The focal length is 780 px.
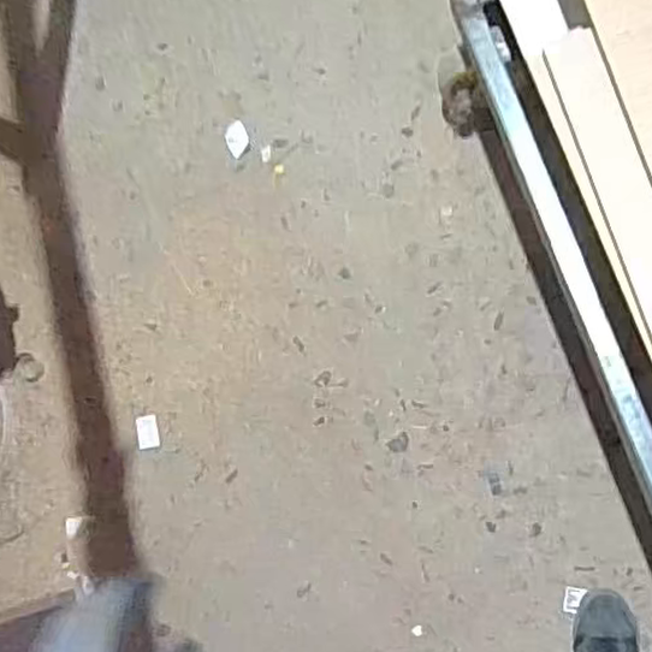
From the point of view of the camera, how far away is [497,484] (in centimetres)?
127.8

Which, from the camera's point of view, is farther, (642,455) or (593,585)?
(593,585)

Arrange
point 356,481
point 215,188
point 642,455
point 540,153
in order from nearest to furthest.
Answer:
point 642,455 → point 540,153 → point 356,481 → point 215,188

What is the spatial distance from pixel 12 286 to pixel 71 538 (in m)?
0.49

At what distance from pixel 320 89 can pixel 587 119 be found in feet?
2.01

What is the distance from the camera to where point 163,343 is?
57.94 inches

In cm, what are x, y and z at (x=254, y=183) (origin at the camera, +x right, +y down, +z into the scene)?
(-12.0, -24.6, 145.8)

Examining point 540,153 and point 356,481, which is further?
point 356,481

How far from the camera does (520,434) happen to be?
1.28m

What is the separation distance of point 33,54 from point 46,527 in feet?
2.95

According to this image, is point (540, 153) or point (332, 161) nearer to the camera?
point (540, 153)

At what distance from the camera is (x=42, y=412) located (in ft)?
4.97

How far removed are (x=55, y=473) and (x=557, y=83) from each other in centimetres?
111.3

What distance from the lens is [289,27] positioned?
4.856ft

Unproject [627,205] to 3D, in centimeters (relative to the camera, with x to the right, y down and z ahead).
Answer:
(36.8, -14.3, 93.5)

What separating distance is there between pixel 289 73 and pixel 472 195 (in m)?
0.40

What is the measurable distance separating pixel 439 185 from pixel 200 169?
17.46 inches

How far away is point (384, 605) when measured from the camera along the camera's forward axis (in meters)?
1.29

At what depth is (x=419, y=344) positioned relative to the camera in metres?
1.35

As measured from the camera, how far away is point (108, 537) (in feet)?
4.80

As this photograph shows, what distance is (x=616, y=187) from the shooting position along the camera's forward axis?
3.092 feet

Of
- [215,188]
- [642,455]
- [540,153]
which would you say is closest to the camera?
[642,455]

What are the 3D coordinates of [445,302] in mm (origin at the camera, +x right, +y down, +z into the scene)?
(213, -35, 1347)
